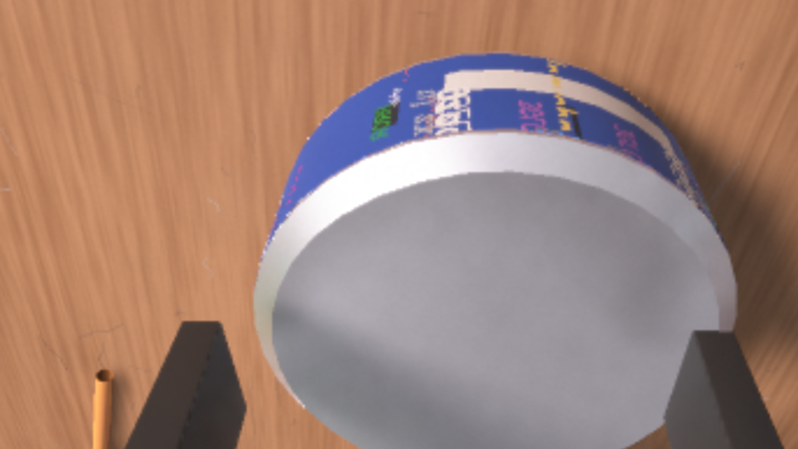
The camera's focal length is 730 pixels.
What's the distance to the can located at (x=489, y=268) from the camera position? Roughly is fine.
It's 12 cm away.
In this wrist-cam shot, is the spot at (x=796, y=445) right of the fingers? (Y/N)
Y
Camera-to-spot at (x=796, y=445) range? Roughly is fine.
Approximately 20 cm.
